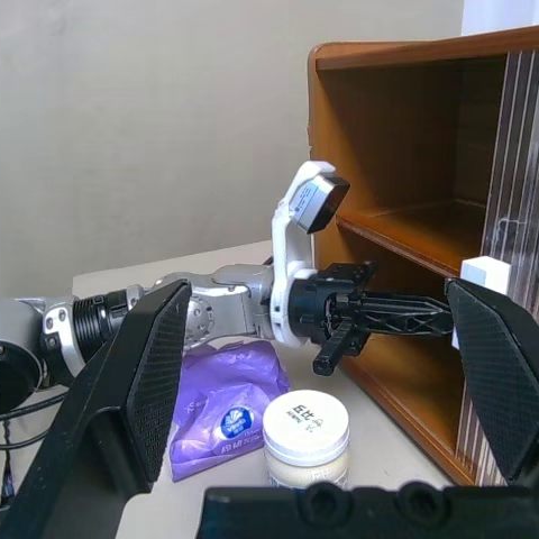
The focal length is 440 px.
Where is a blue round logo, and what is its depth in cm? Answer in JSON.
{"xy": [237, 420], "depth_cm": 35.0}
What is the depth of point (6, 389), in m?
0.280
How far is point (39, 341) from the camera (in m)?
0.299
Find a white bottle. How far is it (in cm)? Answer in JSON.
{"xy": [304, 421], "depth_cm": 27.8}
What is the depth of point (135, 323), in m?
0.085
